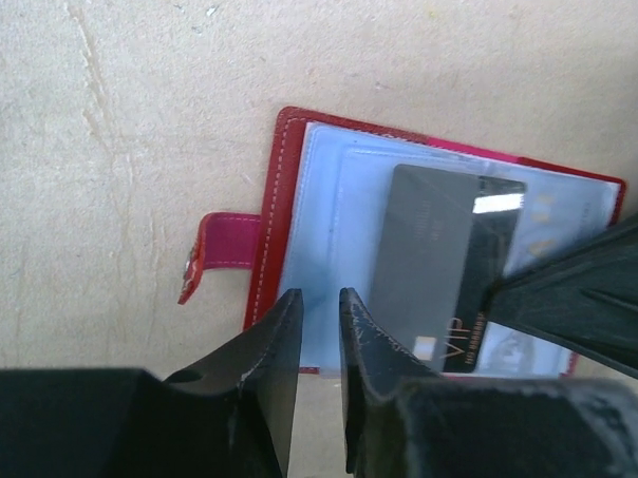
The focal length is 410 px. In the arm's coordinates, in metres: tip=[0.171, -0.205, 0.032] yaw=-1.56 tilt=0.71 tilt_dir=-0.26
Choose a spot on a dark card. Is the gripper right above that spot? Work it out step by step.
Dark card: at (438, 246)
Where the gripper would land: (314, 287)
Gap right in the image ≈ 0.050 m
Gap up in the image ≈ 0.015 m
Image right, in the arm's axes = (cos(yaw), sin(yaw)) = (cos(-1.56), sin(-1.56)) = (0.011, -1.000)
Image up, in the arm's axes = (-sin(yaw), cos(yaw)) = (1.000, 0.011)
Move = gap right · image right + gap up · image up = 0.050 · (0.011, -1.000) + 0.015 · (1.000, 0.011) = (0.016, -0.050) m
Target = tip + move = (0.171, -0.205) + (0.016, -0.050) = (0.187, -0.255) m
Distance to move = √(0.016² + (-0.050)²) = 0.052 m
Lined up (within 0.02 m)? 0.052 ≥ 0.02, so no
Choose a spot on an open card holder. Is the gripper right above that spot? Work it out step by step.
Open card holder: at (277, 204)
Where the gripper would land: (314, 287)
Gap right in the image ≈ -0.014 m
Gap up in the image ≈ 0.033 m
Image right, in the arm's axes = (cos(yaw), sin(yaw)) = (cos(-1.56), sin(-1.56)) = (0.011, -1.000)
Image up, in the arm's axes = (-sin(yaw), cos(yaw)) = (1.000, 0.011)
Move = gap right · image right + gap up · image up = -0.014 · (0.011, -1.000) + 0.033 · (1.000, 0.011) = (0.033, 0.014) m
Target = tip + move = (0.171, -0.205) + (0.033, 0.014) = (0.204, -0.191) m
Distance to move = √(0.033² + 0.014²) = 0.036 m
Lined up (within 0.02 m)? 0.036 ≥ 0.02, so no
